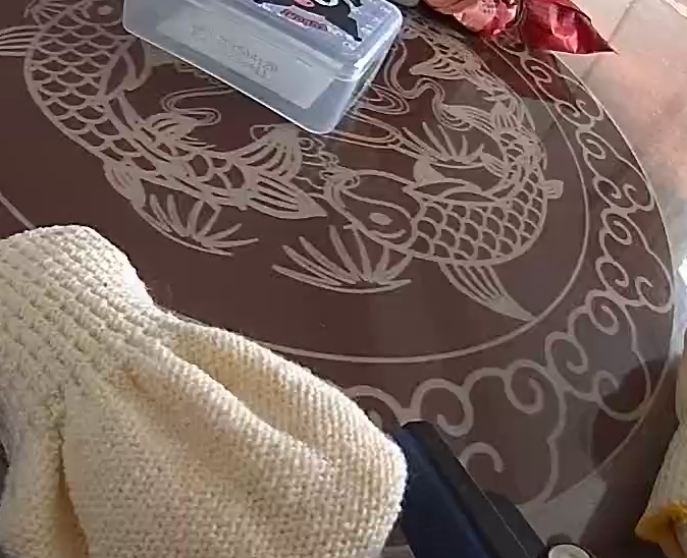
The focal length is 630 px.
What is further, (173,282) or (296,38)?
(296,38)

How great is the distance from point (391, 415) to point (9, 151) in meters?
0.129

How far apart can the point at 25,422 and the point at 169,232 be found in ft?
0.280

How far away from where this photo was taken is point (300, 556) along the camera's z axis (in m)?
0.079

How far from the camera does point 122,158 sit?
0.172 meters

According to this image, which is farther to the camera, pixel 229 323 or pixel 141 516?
pixel 229 323

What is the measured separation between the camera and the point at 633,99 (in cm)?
34.9

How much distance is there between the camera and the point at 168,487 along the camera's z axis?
81 mm

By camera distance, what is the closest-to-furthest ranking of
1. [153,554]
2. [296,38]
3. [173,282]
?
1. [153,554]
2. [173,282]
3. [296,38]

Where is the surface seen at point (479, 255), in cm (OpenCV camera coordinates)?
(4.6, -0.8, 20.7)

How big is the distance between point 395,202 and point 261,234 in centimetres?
5.2

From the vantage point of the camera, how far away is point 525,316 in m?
0.199

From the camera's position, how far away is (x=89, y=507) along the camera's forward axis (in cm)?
7.8

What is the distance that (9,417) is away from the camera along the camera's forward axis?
8.9 cm

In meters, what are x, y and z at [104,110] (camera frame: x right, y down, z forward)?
(-0.073, -0.053, 0.180)

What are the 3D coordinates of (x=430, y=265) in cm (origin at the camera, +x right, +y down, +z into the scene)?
(2.7, -0.4, 19.4)

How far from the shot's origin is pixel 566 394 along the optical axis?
18.8 cm

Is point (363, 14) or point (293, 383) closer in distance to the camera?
point (293, 383)

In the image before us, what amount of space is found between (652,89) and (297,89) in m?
0.302

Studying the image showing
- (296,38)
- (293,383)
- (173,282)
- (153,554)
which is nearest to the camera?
(153,554)

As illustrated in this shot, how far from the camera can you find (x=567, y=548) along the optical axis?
3.26 inches

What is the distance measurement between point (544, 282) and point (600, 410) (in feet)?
0.158

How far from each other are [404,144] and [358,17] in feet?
0.157
